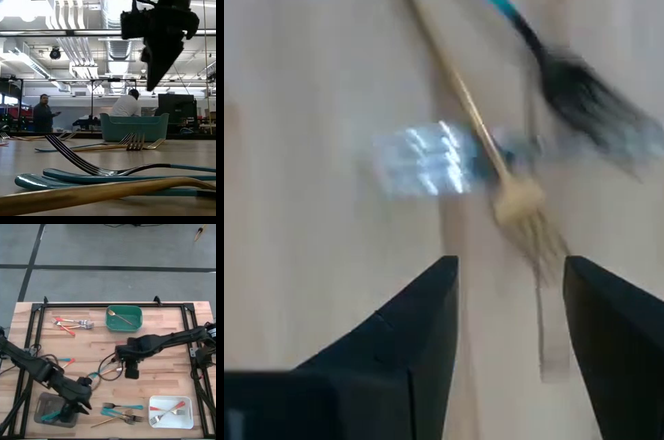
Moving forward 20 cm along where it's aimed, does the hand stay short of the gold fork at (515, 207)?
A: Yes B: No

B

